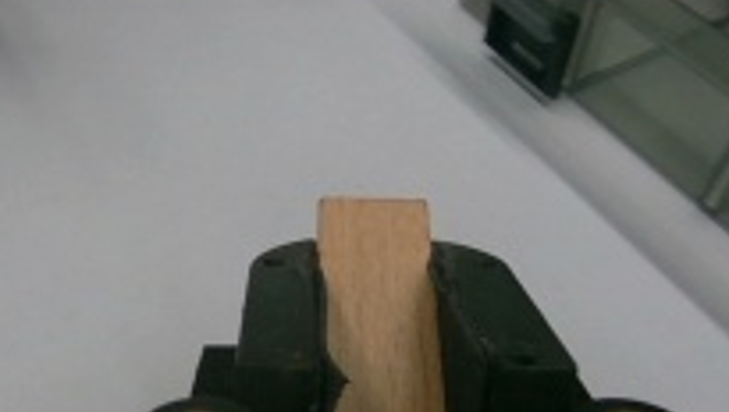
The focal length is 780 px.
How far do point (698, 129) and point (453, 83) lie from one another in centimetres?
6.3

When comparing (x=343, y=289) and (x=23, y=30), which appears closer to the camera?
(x=343, y=289)

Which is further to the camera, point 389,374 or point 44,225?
point 44,225

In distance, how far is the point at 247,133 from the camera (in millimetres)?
196

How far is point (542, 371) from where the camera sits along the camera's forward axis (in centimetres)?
6.9

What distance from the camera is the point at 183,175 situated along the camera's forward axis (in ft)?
0.608

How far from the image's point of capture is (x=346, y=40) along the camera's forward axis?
0.222 metres

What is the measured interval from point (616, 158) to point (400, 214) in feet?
0.393

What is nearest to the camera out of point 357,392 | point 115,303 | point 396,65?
point 357,392

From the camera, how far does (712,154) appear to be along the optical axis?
6.84 inches

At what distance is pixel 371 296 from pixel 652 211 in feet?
0.392

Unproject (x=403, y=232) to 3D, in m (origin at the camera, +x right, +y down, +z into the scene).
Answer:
(0.004, 0.003, 0.089)

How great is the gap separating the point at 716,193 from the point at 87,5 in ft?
0.584

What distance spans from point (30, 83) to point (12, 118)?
0.014 m

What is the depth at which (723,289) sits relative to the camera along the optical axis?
0.170 metres

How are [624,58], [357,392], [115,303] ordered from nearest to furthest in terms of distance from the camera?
[357,392], [115,303], [624,58]

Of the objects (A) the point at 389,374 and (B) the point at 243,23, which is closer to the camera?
(A) the point at 389,374

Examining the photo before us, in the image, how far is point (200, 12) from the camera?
0.229 m

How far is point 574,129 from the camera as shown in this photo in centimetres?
20.1

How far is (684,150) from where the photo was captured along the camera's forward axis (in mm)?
181

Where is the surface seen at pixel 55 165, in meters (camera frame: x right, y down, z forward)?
(-0.076, -0.010, 0.186)

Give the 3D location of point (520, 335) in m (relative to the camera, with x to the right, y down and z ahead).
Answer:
(0.015, 0.012, 0.074)

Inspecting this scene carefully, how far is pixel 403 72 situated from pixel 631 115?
5.9cm
